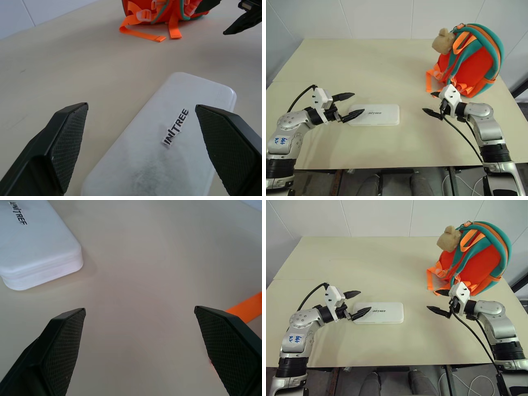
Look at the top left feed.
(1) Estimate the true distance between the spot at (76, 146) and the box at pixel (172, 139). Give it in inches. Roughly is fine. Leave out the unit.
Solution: 3
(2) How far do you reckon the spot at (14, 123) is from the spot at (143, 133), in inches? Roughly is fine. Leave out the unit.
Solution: 6
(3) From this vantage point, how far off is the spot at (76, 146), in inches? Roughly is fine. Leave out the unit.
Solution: 3
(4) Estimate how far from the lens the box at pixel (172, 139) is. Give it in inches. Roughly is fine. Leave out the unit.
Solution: 5
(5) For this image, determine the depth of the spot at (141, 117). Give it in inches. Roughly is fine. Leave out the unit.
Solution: 6
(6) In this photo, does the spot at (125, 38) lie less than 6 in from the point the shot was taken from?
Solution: no
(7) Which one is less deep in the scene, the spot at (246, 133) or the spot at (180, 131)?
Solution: spot at (246, 133)
